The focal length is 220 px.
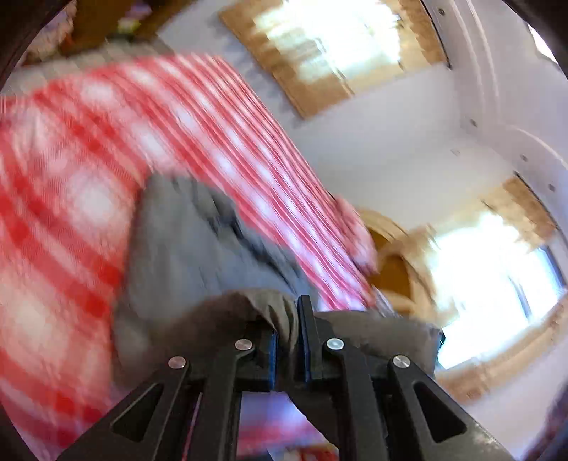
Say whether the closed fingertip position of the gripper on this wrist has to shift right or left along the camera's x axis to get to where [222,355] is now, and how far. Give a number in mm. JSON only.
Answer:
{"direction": "left", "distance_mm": 23}

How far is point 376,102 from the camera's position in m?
1.842

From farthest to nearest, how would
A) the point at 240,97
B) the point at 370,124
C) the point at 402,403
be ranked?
the point at 370,124 > the point at 240,97 > the point at 402,403

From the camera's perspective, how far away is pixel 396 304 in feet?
4.766

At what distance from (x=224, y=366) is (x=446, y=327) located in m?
1.772

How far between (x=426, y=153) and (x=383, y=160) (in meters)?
0.580

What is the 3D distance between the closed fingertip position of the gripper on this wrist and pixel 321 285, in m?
0.584

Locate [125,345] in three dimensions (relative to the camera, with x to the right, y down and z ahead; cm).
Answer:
(-14.2, 9.1, 13.9)

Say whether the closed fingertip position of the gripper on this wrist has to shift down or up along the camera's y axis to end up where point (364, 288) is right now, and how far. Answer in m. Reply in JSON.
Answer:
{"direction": "down", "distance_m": 0.276}

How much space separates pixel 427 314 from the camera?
1295mm

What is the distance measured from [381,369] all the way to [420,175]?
8.347 ft

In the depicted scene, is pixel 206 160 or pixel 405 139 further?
pixel 405 139

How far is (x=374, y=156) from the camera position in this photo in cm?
235.3

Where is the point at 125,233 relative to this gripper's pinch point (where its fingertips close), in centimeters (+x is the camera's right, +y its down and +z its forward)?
(-17.5, -4.6, 6.2)

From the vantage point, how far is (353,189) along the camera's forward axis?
251.0cm

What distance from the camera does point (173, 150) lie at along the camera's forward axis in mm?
309

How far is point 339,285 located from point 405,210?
4.780ft

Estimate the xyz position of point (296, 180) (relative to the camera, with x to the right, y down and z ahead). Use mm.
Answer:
(49, -286, 960)

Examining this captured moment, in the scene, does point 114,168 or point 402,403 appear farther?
point 114,168

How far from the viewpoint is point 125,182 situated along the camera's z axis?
8.18 inches

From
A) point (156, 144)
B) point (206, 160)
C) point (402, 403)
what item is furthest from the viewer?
point (206, 160)

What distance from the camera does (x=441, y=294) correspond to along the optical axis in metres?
1.298

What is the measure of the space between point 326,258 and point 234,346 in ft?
2.673

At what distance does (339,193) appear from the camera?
2648 mm

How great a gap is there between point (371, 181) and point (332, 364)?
8.750ft

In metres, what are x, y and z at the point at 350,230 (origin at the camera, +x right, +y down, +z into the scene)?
(0.466, -0.095, 1.518)

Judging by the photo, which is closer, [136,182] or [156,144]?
[136,182]
